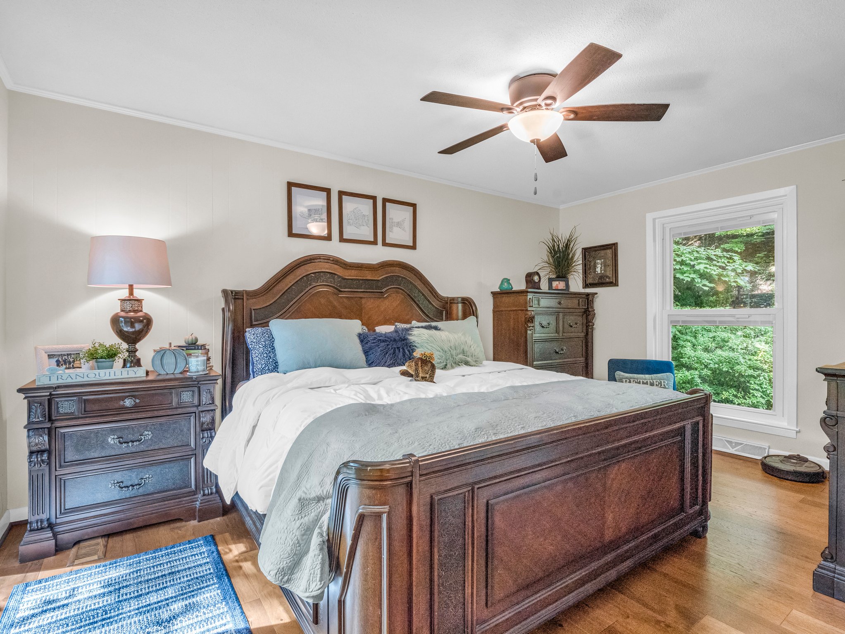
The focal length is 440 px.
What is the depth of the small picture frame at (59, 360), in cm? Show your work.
Opposite edges: (37, 368), (90, 364)
Real span ≈ 29.1 cm
Span in the image = sqrt((90 - 37)^2 + (368 - 364)^2) = 53 px
Distance from the camera = focal length * real span / span in the image = 440 * 29.1 / 53 = 241.6 cm
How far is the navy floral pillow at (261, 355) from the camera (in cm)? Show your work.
Opposite edges: (258, 327), (264, 374)
Real span ≈ 30.0 cm
Span in the image = sqrt((264 - 258)^2 + (374 - 327)^2) = 47 px
Distance from the camera = focal length * real span / span in the image = 440 * 30.0 / 47 = 280.9 cm
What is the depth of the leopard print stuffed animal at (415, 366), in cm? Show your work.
Opposite edges: (399, 372), (435, 371)
Real span ≈ 20.8 cm
Span in the image = sqrt((435 - 399)^2 + (372 - 371)^2) = 36 px
Distance from the camera = focal length * real span / span in the image = 440 * 20.8 / 36 = 254.2 cm
